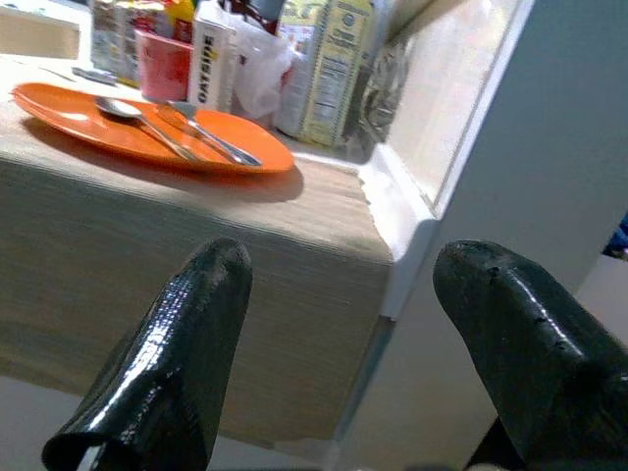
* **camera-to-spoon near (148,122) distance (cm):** 38.7
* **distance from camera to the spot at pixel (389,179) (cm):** 35.4
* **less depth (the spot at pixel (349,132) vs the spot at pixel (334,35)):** spot at pixel (334,35)
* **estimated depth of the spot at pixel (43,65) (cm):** 60.0
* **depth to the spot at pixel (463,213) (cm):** 22.0
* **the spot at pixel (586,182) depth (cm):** 20.7
